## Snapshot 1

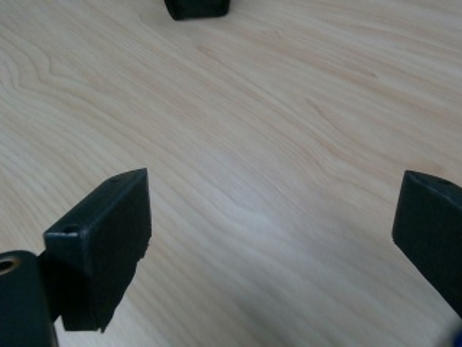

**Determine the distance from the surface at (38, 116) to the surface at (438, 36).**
Roughly 13.2 inches.

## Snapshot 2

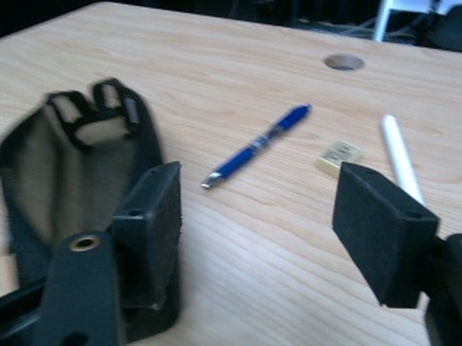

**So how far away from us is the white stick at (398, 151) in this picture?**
Roughly 10.3 inches.

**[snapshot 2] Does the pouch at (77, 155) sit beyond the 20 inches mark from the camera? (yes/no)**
No.

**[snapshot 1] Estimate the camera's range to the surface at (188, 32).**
Roughly 11.7 inches.

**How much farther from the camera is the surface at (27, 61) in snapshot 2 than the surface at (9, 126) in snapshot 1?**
9.1 inches.

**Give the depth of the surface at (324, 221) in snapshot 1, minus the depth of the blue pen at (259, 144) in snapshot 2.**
-4.1 inches.

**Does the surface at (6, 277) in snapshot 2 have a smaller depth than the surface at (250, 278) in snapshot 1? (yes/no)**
No.

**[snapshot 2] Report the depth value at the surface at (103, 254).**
Roughly 2.5 inches.

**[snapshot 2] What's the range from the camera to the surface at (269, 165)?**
Roughly 10.6 inches.

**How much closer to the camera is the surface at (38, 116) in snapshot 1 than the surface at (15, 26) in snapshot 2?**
14.5 inches.

